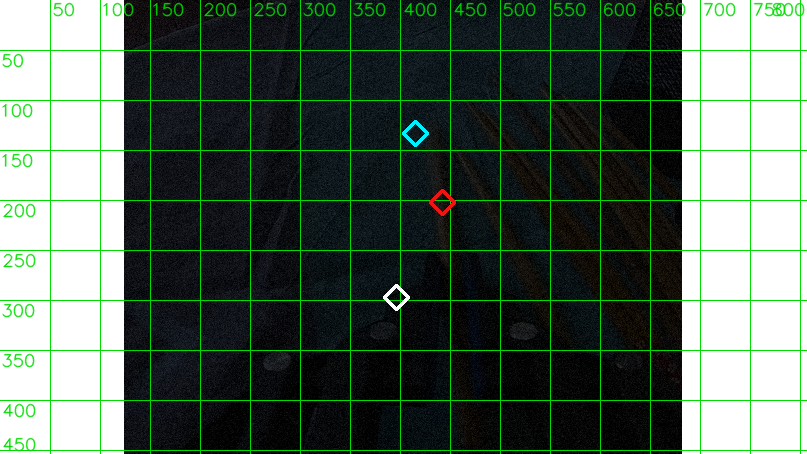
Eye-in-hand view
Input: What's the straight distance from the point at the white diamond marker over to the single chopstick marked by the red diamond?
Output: around 5.8 cm
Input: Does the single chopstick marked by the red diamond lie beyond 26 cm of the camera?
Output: no
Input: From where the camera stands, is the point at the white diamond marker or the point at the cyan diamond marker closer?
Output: the point at the white diamond marker
